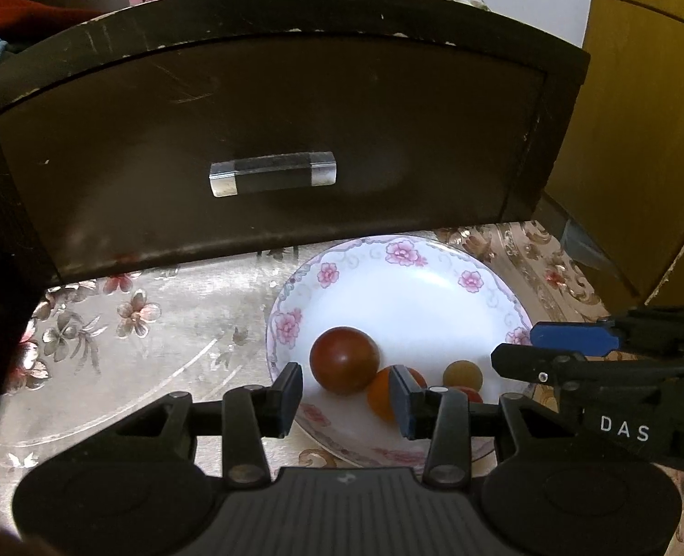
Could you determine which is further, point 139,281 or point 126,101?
point 139,281

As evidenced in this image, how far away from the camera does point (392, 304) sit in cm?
25.4

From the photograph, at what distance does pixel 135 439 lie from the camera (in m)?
0.062

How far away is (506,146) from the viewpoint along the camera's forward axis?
0.261 meters

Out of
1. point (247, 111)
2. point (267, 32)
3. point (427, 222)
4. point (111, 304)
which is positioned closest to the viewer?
point (267, 32)

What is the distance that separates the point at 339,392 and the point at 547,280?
0.228 meters

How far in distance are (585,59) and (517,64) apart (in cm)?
8.1

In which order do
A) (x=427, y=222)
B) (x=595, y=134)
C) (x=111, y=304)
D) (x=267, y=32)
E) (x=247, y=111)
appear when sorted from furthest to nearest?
(x=595, y=134)
(x=427, y=222)
(x=111, y=304)
(x=247, y=111)
(x=267, y=32)

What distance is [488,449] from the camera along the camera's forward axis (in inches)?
6.17

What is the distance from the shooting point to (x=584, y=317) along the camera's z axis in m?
0.257

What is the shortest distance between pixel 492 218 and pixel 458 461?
1.008 ft

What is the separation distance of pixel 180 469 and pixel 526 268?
1.058ft

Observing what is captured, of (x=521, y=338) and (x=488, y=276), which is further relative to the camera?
(x=488, y=276)

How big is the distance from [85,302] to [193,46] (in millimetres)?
225

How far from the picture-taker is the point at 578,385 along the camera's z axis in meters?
0.105

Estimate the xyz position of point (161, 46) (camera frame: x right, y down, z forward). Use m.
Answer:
(-0.109, -0.142, 0.151)

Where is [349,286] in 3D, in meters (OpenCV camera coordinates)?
(0.006, 0.007, 0.259)

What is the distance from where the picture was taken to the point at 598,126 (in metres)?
0.560

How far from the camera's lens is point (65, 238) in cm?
22.2

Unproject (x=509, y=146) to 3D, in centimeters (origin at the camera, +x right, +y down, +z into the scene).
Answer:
(14.7, -11.8, 26.2)

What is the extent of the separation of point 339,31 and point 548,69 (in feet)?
0.578

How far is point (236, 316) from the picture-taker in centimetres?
24.7

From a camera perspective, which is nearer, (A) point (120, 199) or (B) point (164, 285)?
(A) point (120, 199)
